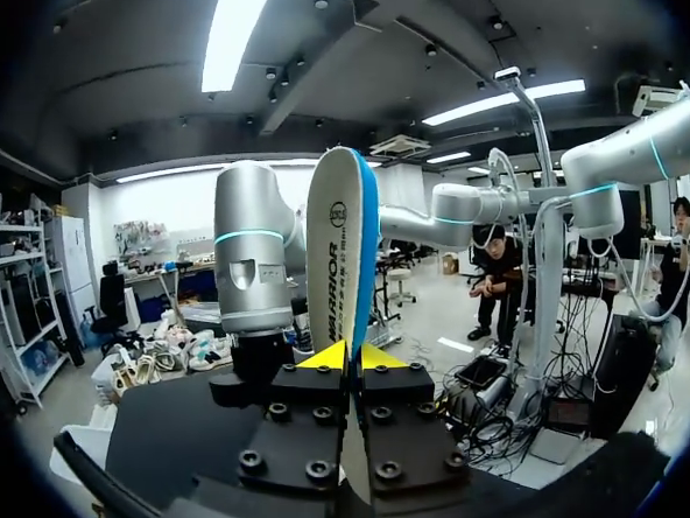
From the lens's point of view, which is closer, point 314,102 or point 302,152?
point 314,102

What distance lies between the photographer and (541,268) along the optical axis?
0.703m

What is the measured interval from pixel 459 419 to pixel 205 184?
5.231m

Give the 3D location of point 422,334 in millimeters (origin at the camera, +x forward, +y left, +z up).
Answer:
(2298, -768, -755)

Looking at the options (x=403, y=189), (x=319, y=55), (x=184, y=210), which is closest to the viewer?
(x=319, y=55)

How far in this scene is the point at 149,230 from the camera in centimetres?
365.9

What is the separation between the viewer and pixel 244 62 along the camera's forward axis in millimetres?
2229

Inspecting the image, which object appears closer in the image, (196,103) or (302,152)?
(196,103)

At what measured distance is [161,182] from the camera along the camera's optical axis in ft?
12.113

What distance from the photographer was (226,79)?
151.4cm

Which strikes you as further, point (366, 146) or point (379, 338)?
point (366, 146)

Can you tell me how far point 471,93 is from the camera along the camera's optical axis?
3.388 m

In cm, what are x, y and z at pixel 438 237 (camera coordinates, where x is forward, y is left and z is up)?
(61.1, -24.5, 5.6)

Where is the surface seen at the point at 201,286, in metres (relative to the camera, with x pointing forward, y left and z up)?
(3.986, 2.663, -0.515)

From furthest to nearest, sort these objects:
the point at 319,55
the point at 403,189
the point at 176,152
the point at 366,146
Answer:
1. the point at 403,189
2. the point at 366,146
3. the point at 176,152
4. the point at 319,55

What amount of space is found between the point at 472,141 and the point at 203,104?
17.786 ft

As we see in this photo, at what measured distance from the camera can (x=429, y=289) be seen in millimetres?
3560

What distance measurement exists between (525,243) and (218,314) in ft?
6.011

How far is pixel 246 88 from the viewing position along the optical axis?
284.9cm

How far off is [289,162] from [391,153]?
254.0cm

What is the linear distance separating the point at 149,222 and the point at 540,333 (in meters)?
5.539

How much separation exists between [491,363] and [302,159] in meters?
5.014

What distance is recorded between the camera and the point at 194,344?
1.190 m
